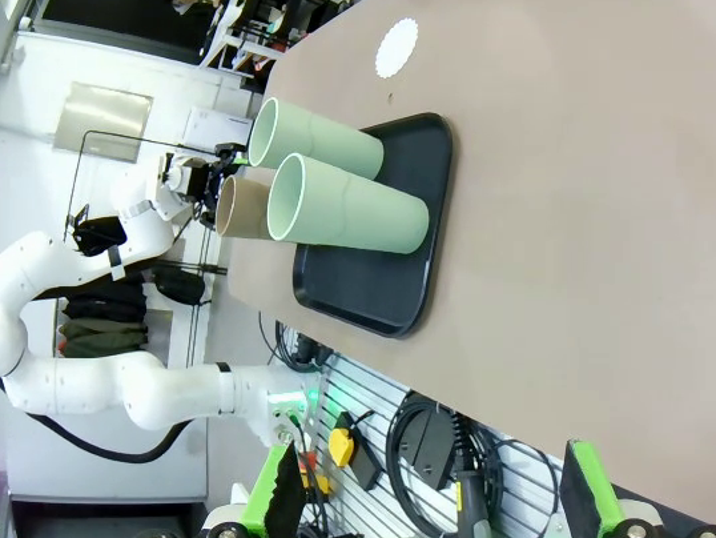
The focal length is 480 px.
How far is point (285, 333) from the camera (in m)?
1.083
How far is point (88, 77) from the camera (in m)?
3.116
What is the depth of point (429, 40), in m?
0.558
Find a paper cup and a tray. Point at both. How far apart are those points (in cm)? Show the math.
Paper cup: at (321, 204), depth ≈ 43.2 cm
Tray: at (374, 290), depth ≈ 59.9 cm
Gap in the image plane ≈ 7.9 cm
Depth gap = 59.9 − 43.2 = 16.7 cm
Straight-line distance = √(gap in the image plane² + depth gap²) = √(7.9² + 16.7²) = 18.5 cm
